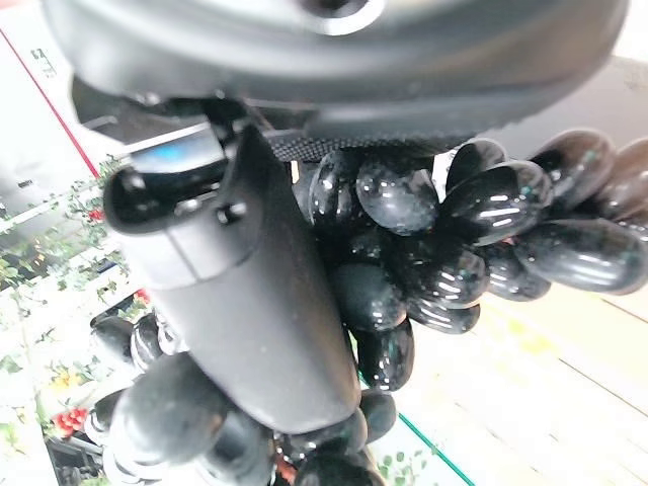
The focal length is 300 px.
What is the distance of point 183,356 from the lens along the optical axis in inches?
3.14

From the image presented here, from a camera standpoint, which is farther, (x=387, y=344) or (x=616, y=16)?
(x=387, y=344)

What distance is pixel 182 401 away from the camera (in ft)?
0.24

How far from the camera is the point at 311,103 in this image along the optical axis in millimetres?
53

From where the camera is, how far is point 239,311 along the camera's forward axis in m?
0.06

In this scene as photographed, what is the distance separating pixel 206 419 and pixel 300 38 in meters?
0.08

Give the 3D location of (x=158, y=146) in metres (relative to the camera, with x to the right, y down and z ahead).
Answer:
(-0.029, -0.019, 0.055)

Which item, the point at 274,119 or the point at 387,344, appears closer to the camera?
the point at 274,119

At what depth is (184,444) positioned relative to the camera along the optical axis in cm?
7.3

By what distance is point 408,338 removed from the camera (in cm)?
9.3

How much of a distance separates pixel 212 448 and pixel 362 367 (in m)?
0.05

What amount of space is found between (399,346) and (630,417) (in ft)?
1.68

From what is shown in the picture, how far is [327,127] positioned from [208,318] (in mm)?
46

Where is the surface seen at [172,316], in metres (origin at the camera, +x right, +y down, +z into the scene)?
(-0.031, 0.013, 0.063)

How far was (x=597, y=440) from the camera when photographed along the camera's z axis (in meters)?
0.45

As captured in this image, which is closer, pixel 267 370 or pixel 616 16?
pixel 616 16

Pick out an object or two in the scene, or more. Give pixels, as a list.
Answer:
- black grapes [425,244]

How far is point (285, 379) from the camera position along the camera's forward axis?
7.5cm
